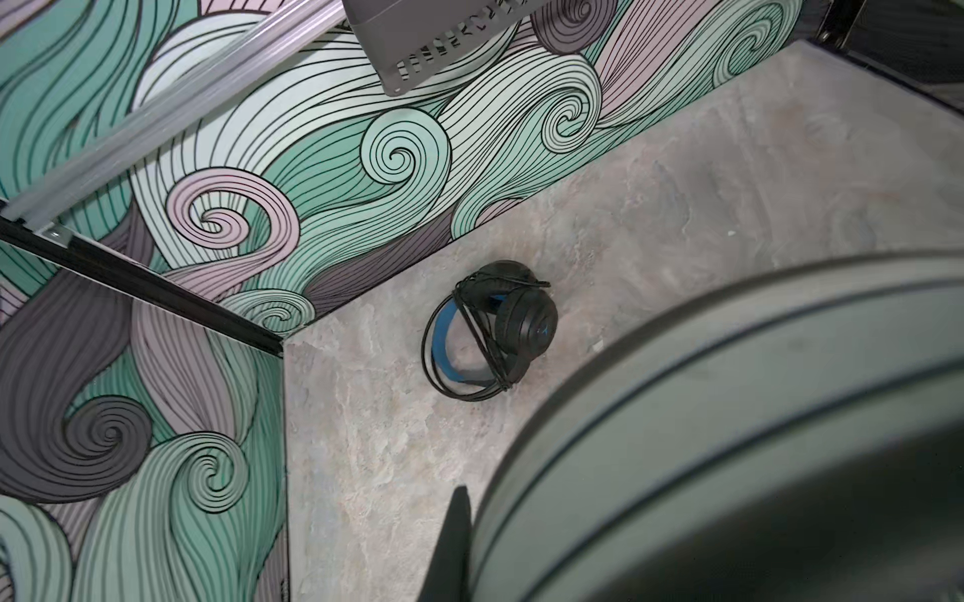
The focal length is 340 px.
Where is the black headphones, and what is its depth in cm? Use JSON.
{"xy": [503, 304], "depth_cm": 46.2}
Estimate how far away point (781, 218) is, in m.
0.480
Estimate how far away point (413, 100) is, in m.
0.489
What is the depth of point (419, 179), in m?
0.585
